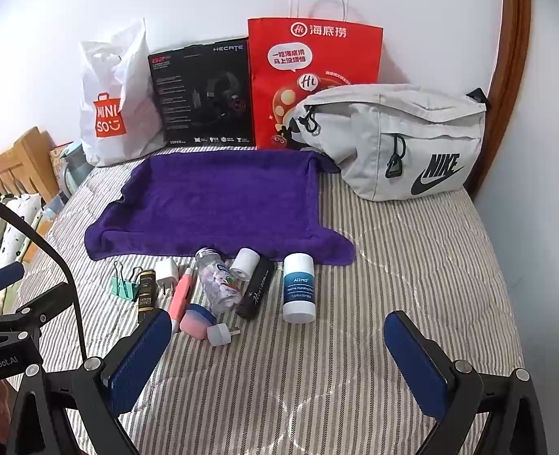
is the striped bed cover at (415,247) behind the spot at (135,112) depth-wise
no

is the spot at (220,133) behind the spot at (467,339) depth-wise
yes

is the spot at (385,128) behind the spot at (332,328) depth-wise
yes

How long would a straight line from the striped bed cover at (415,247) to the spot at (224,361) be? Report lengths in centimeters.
approx. 30.3 centimetres

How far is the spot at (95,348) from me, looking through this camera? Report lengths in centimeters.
approx. 23.1 centimetres

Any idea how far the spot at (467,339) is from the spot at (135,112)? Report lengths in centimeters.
approx. 69.7 centimetres

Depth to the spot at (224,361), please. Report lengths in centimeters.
approx. 23.6 centimetres

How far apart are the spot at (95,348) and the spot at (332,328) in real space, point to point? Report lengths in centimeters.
approx. 30.7 centimetres

